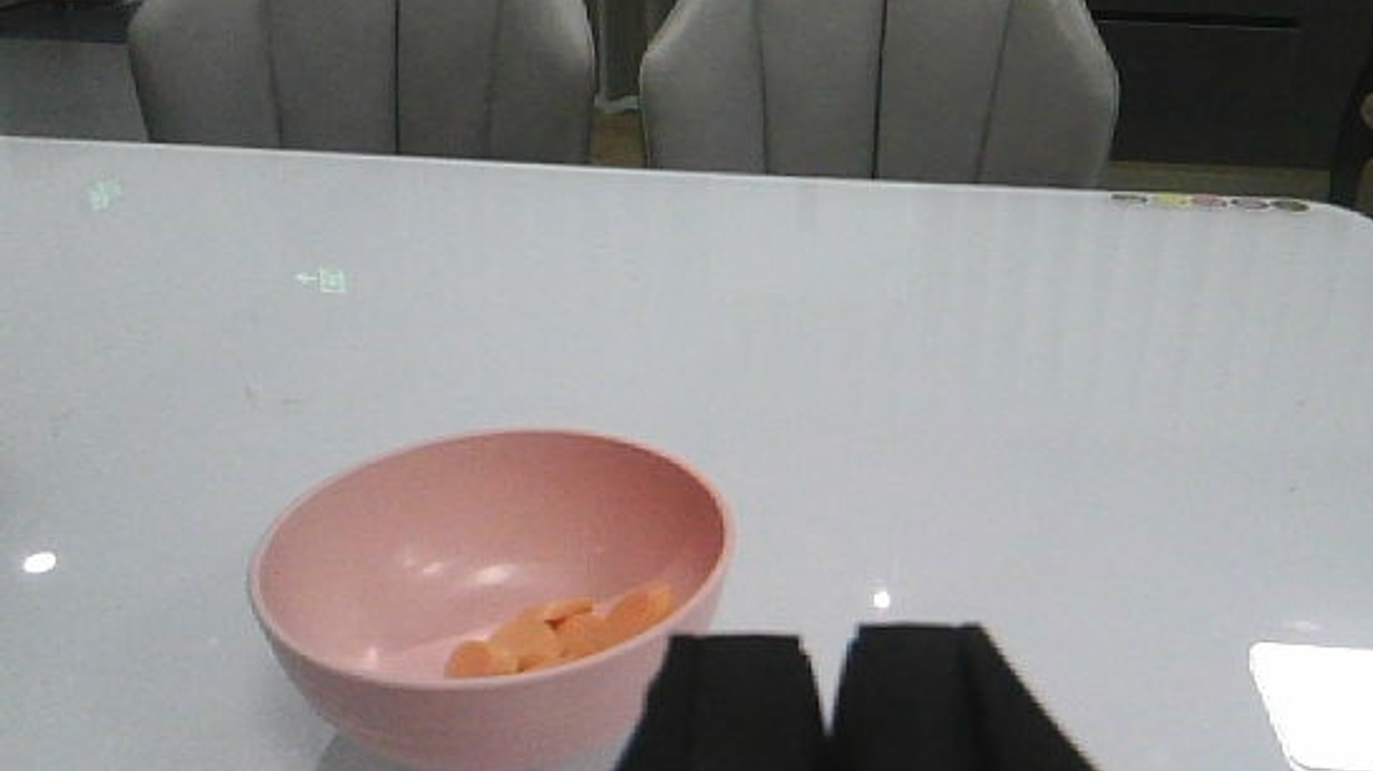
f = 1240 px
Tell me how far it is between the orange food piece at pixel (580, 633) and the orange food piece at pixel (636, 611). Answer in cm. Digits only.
1.9
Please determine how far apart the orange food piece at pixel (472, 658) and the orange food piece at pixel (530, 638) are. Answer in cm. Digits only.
2.2
